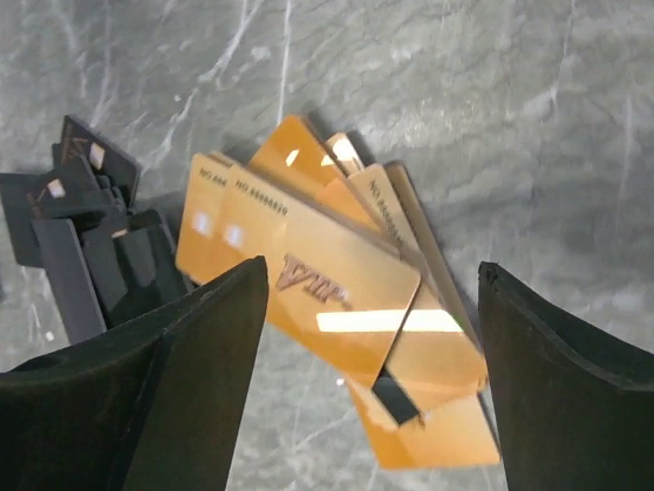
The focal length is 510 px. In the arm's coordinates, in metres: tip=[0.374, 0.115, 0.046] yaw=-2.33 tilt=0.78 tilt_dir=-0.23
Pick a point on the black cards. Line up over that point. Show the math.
Black cards: pixel (88, 233)
Spot straight below the gripper: (410, 245)
Gap right in the image ≈ -0.164 m
Gap up in the image ≈ -0.013 m, after correcting for the viewing angle (in raw pixels, the point is above the landing spot)
Image right, in the arm's axes = (cos(yaw), sin(yaw)) = (cos(-2.33), sin(-2.33)) = (-0.688, -0.725)
Image up, in the arm's axes = (-sin(yaw), cos(yaw)) = (0.725, -0.688)
Move = gap right × image right + gap up × image up = -0.164 × (-0.688, -0.725) + (-0.013) × (0.725, -0.688) = (0.103, 0.128) m
Target = tip + move = (0.374, 0.115) + (0.103, 0.128) = (0.477, 0.243) m
Distance to move = √(0.103² + 0.128²) = 0.164 m
Already lined up (within 0.02 m)? 0.164 ≥ 0.02, so no
